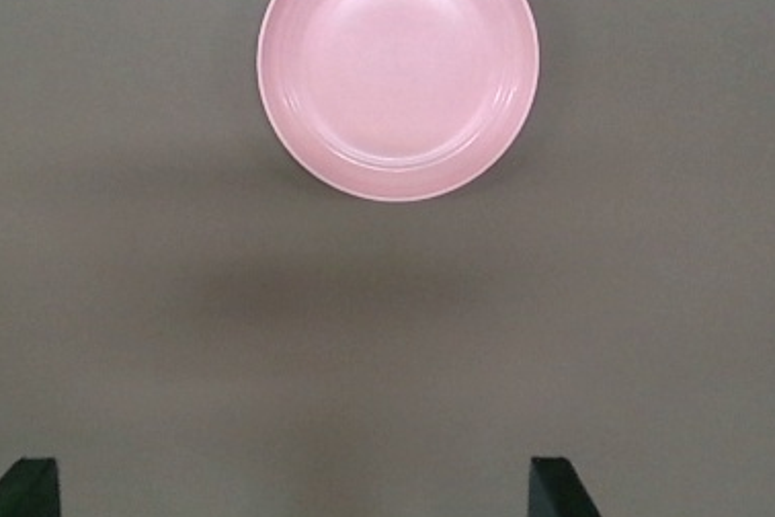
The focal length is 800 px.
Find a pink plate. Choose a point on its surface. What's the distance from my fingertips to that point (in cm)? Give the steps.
Where the fingertips would meet: at (296, 475), depth ≈ 16.4 cm
Pink plate: at (398, 60), depth ≈ 57.9 cm
Ahead = object depth − fingertip depth = 57.9 − 16.4 = 41.5 cm
Right of the fingertips ≈ 4.8 cm
Down from the fingertips ≈ -14.5 cm
Distance = √(ahead² + right² + down²) = √(41.5² + 4.8² + (-14.5)²) = 44.2 cm
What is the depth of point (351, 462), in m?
0.660
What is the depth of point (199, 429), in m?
0.653
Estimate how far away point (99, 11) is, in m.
0.571
